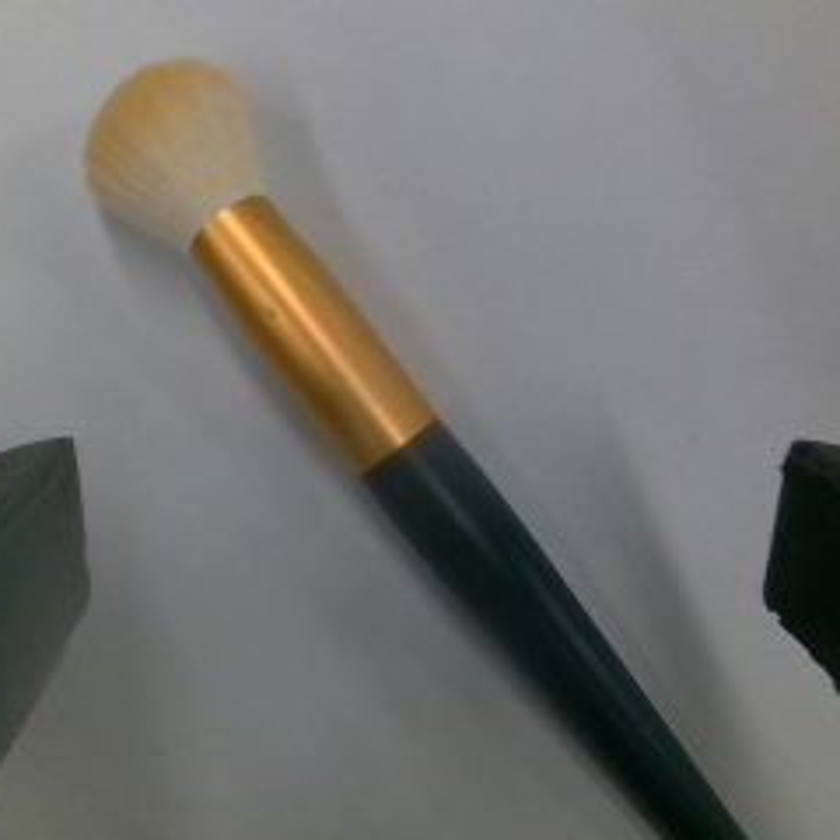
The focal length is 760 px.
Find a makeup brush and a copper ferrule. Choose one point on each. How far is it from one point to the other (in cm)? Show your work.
Makeup brush: pixel (169, 152), depth ≈ 11.8 cm
Copper ferrule: pixel (302, 323), depth ≈ 12.0 cm
Difference in the image plane ≈ 3.3 cm
Depth difference = 12.0 - 11.8 = 0.2 cm
Distance = √(difference in the image plane² + depth difference²) = √(3.3² + 0.2²) = 3.3 cm
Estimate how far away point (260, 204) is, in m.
0.121
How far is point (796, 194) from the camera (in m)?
0.135
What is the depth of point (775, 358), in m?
0.133
